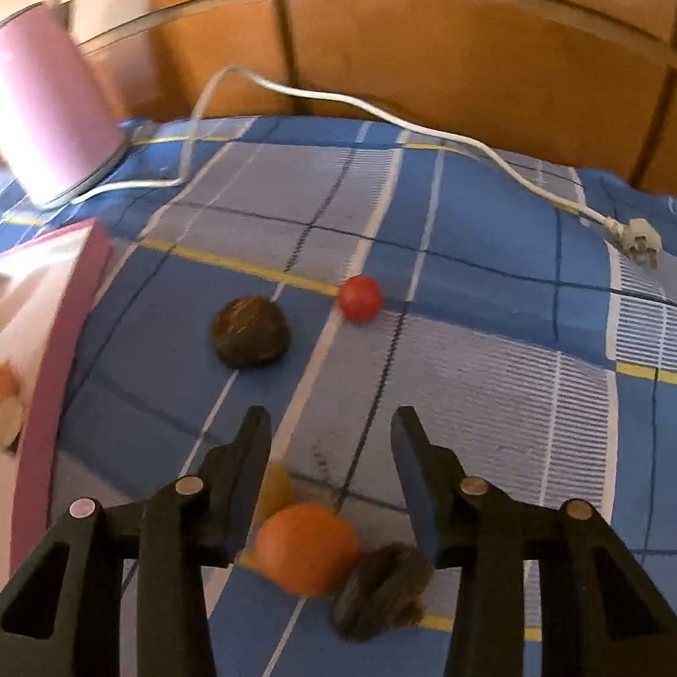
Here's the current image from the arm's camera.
To line the kettle up vertically with the orange @ (306, 548) in the picture, must the kettle slide to the left? No.
To slide the kettle toward the centre of the photo, which side of it should I push, left or right? Left.
Suppose someone insists the orange @ (306, 548) is not closer to the camera than the kettle. Are they right or wrong? Wrong.
Which would a tape measure from the camera show a bigger reading for, the kettle or the orange @ (306, 548)? The kettle.
